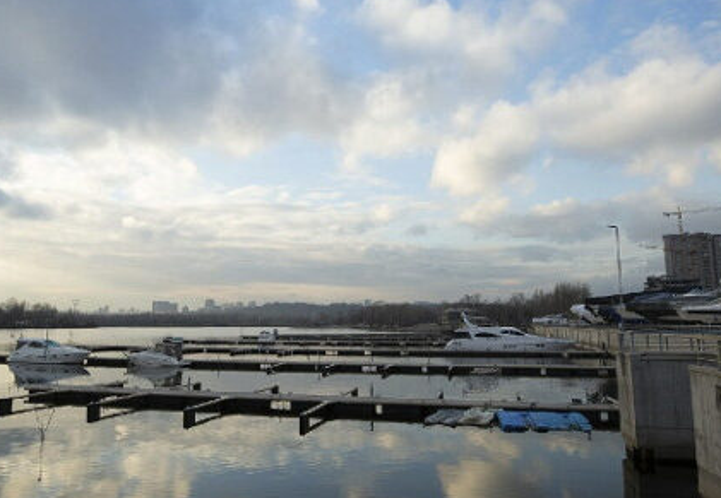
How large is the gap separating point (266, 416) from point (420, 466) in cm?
1060

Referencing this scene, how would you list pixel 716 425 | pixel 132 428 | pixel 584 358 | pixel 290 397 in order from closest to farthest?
1. pixel 716 425
2. pixel 132 428
3. pixel 290 397
4. pixel 584 358

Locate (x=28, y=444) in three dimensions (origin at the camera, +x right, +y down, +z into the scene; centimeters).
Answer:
(-1255, 744, 2049)

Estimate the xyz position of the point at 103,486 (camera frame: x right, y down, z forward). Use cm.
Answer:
(-733, 682, 1570)

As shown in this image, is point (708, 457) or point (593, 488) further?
point (593, 488)

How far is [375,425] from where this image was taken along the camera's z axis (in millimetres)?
25552

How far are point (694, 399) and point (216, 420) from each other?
62.6 feet

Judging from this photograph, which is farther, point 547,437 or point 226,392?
point 226,392

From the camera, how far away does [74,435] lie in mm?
22092

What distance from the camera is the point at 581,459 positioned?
2077 cm

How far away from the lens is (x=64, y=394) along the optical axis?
99.3ft

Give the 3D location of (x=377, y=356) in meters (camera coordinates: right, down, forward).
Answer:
(1.41, 11.66, 61.94)

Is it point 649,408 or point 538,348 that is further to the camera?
point 538,348

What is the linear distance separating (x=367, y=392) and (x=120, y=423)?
14837mm

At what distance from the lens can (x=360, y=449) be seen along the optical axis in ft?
69.4

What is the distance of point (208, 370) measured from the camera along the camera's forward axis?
47067mm

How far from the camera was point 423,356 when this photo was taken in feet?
202

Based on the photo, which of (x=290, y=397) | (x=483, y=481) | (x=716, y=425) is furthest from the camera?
(x=290, y=397)

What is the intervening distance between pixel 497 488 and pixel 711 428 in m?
5.58

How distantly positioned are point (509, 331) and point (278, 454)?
166 ft

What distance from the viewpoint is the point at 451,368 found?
45950 millimetres

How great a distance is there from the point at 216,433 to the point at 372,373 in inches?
888

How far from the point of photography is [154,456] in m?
19.3
